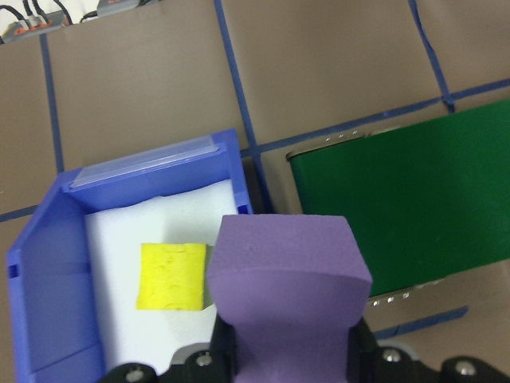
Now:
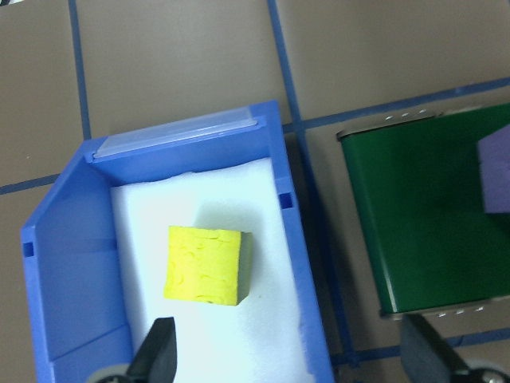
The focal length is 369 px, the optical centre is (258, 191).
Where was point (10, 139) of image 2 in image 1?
out of view
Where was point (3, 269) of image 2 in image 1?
out of view
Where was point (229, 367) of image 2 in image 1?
out of view
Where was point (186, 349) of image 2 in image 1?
out of view
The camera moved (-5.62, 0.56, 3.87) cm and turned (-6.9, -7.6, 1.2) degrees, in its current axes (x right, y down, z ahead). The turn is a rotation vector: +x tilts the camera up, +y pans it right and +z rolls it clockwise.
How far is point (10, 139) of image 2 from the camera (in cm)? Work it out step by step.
In image 1: out of view, so can't triangulate
Depth ≈ 42.9 cm
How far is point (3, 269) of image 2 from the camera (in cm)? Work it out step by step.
In image 1: out of view, so can't triangulate
Depth ≈ 41.5 cm
